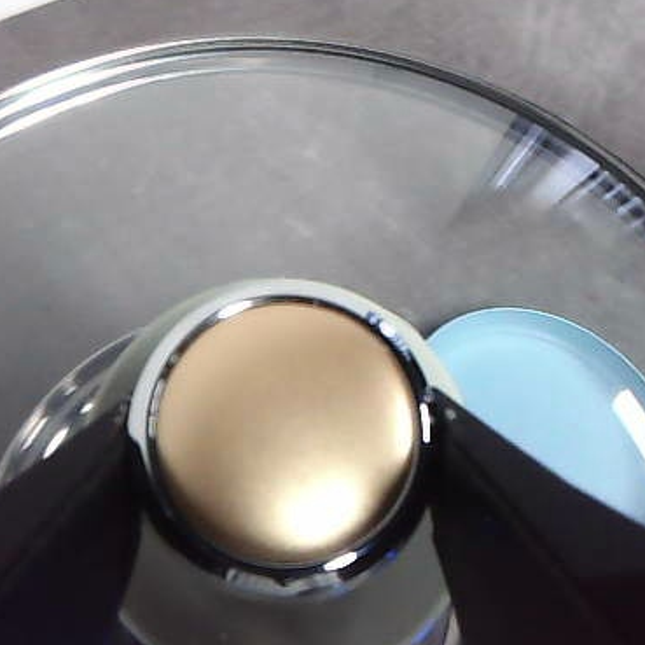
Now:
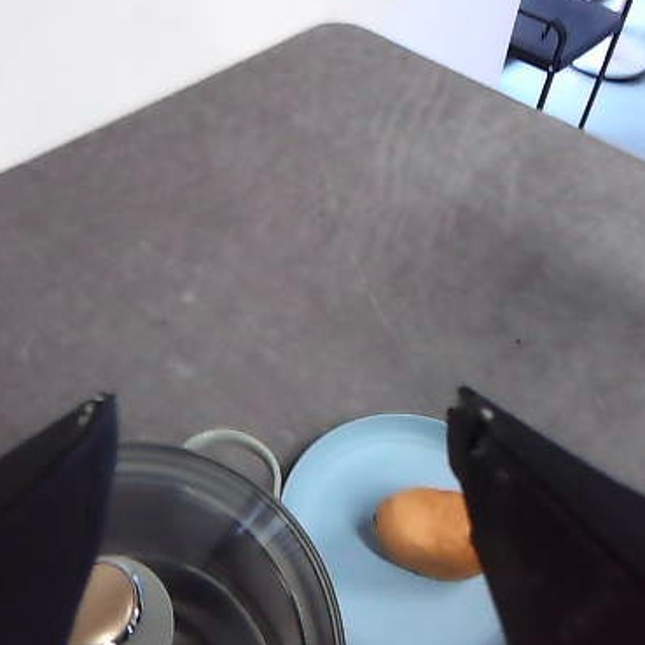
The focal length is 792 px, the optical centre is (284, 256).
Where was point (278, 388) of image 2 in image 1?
[401, 263]
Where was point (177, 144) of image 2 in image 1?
out of view
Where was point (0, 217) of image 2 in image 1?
[114, 32]
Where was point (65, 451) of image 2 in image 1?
on the gripper
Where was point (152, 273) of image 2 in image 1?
[274, 118]
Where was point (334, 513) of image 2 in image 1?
hidden
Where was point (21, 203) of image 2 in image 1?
[137, 19]
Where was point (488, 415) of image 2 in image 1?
on the gripper
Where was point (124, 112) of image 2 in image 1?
out of view
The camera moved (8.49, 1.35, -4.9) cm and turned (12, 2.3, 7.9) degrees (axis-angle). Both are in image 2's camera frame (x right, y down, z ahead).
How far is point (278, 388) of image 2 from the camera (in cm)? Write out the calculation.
Match in image 1: (401, 263)
Lens distortion: small
Corrected for the turn = (401, 263) rotated by (-12, -2.3, -7.9) degrees = (382, 416)
Shift in x = 382 − 278 = 104 px
Pixels from centre = 382 − 284 = 98 px
Depth = (focal length × move right − pixels from centre × move ahead) ÷ shift = (792 × 8.49 − 98 × (-4.9)) ÷ 104 = (6724.08 − (-480.2)) ÷ 104 = 7204.28 ÷ 104 = 69.3 cm
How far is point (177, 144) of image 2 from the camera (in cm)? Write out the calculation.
Match in image 1: out of view, so can't triangulate
Estimated depth ≈ 94.0 cm
